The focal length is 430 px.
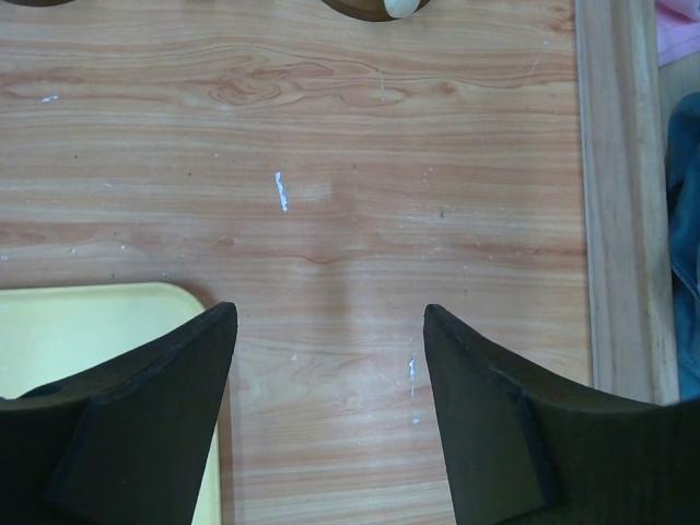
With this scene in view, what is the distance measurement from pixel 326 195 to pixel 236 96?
0.088 metres

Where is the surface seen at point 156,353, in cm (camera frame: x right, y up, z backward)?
(-4.3, -2.2, -9.7)

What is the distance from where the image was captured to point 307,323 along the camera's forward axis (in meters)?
0.271

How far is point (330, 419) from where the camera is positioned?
26.8cm

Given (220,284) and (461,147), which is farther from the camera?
(461,147)

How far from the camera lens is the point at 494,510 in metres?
0.081

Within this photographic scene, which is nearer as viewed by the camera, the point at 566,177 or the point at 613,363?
the point at 613,363

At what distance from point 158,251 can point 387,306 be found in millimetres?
150

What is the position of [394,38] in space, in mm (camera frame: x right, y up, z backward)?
(33, 153, -293)

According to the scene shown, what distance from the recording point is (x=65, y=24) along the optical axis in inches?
10.65

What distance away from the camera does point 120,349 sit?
255 mm

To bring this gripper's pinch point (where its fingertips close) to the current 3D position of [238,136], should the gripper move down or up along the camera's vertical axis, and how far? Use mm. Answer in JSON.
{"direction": "up", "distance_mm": 100}

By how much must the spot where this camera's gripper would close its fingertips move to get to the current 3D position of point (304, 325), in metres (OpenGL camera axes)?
(-0.020, -0.022, -0.122)

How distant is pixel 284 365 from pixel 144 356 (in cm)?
17.8

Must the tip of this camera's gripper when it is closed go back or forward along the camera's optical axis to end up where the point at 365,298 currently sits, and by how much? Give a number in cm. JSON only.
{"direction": "forward", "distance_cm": 12.7}

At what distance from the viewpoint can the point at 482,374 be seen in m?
0.087

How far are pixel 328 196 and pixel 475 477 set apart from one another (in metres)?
0.211

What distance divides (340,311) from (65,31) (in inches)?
9.94

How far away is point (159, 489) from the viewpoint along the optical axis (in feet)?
0.292

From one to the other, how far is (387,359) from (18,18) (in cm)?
32.0

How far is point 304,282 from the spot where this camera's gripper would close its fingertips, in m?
0.126

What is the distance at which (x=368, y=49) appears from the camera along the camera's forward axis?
0.953ft

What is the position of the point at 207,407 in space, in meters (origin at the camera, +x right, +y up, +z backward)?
(-0.039, -0.041, -0.118)

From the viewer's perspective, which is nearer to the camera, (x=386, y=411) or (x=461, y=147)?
(x=386, y=411)

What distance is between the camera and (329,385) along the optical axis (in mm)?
269
